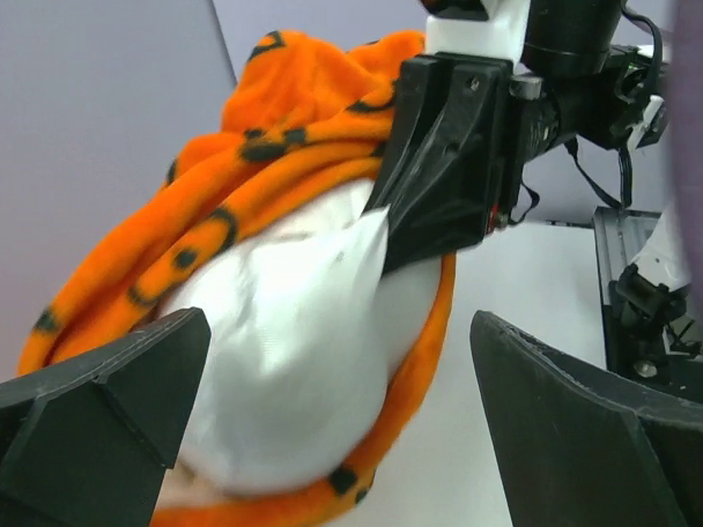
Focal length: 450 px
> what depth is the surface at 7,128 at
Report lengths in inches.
20.6 inches.
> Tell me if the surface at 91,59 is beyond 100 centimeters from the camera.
No.
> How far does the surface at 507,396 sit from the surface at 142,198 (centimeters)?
74.2 centimeters.
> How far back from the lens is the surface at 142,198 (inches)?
28.9 inches.
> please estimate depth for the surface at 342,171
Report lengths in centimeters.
27.6 centimeters.
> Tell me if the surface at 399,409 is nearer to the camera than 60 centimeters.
Yes.
